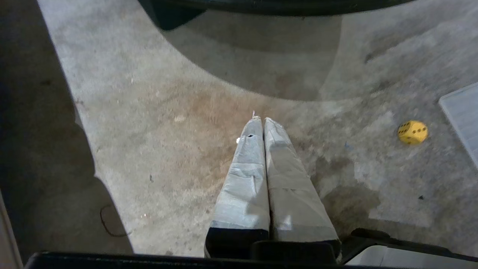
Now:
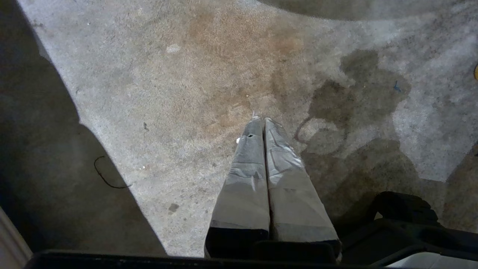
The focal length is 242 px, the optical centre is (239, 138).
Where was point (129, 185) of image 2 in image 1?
[128, 233]
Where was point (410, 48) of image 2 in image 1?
[350, 119]
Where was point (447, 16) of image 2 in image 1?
[369, 100]
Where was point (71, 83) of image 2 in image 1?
[94, 143]
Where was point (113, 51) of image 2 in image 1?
[133, 120]
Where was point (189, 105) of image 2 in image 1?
[189, 160]
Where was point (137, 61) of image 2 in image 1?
[151, 127]
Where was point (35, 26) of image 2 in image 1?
[77, 102]
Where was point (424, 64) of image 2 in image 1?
[362, 129]
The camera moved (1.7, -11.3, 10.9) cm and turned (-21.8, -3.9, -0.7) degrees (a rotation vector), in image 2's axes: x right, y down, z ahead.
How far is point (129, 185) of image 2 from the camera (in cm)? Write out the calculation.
Match in image 1: (128, 233)
Lens distortion: small
Without the rotation = (128, 233) rotated by (21.8, 3.9, 0.7) degrees = (154, 134)
Disparity in y = 134 - 185 = -51 px
Pixels from centre = 134 - 138 = -4 px
Depth = (focal length * move down - pixels from centre * move ahead) / disparity = (242 * (-11.3) - (-4) * 10.9) / (-51) = (-2734.6 - (-43.6)) / (-51) = -2691 / (-51) = 52.8 cm
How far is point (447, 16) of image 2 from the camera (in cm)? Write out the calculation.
Match in image 1: (369, 100)
Lens distortion: small
Without the rotation = (369, 100) rotated by (21.8, 3.9, 0.7) degrees = (415, -8)
Disparity in x = 415 - 447 = -32 px
Pixels from centre = 415 - 239 = 176 px
Depth = (focal length * move right - pixels from centre * move ahead) / disparity = (242 * 1.7 - 176 * 10.9) / (-32) = (411.4 - 1918.4) / (-32) = -1507 / (-32) = 47.1 cm
